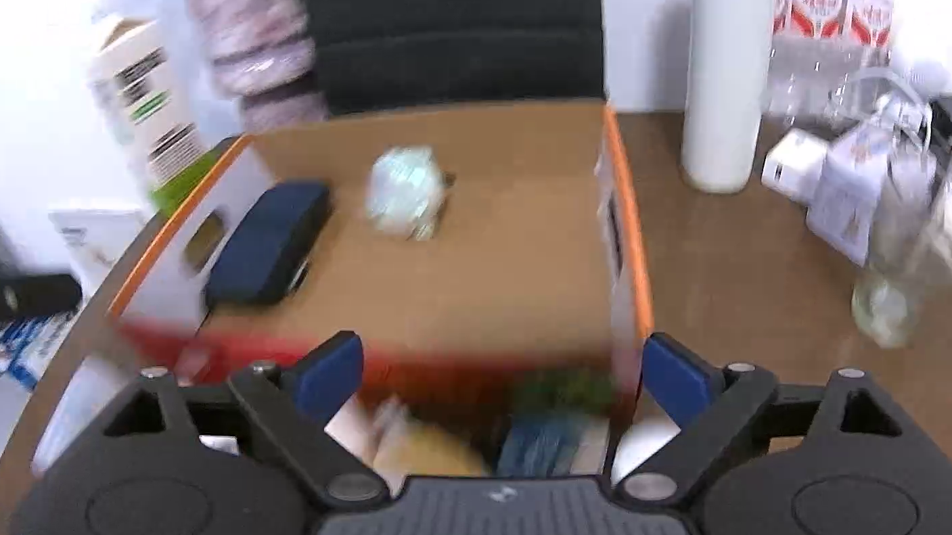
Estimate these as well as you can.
[request] Estimate how far the pouch near x=270, y=243 lies from the white bottle near x=729, y=36 in the physical scene. I need it in mm.
[reply] 365 millimetres
[request] Quick one: is the packet under 130 millimetres wide?
[reply] Yes
[request] How far does the pouch lie from the point of view of this shot? I need it in mm.
[reply] 350 millimetres
